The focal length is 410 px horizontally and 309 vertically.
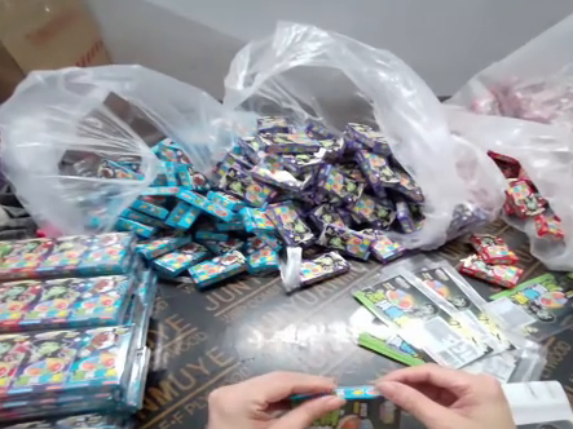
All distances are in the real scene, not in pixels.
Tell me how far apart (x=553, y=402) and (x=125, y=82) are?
698 millimetres

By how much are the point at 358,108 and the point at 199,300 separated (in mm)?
603

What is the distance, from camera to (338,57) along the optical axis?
604mm

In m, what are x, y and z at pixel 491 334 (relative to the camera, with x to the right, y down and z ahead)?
(0.264, 0.205, 0.472)

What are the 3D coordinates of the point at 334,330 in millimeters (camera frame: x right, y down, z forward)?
(62, 201, 497)

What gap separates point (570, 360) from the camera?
0.44 metres

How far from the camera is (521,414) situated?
1.243ft

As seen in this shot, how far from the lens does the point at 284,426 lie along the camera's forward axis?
0.24 metres

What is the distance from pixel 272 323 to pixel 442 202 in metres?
0.33

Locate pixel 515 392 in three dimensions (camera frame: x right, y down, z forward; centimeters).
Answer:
(26.2, 26.9, 40.0)

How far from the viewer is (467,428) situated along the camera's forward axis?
0.747 ft

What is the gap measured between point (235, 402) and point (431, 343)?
12.39 inches

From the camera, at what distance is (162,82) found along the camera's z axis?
629 millimetres

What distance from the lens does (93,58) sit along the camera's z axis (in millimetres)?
1008

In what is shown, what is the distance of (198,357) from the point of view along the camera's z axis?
479 millimetres

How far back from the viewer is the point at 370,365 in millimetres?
454
